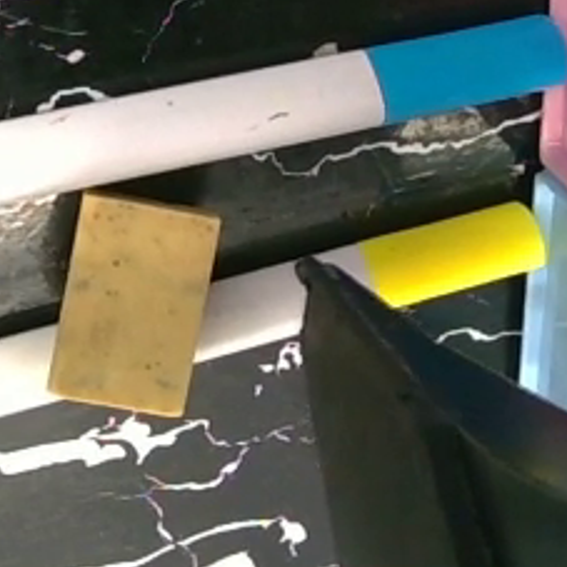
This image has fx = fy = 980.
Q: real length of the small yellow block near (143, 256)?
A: That's around 3.2 centimetres.
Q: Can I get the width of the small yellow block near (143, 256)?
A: 2.1 centimetres, roughly.
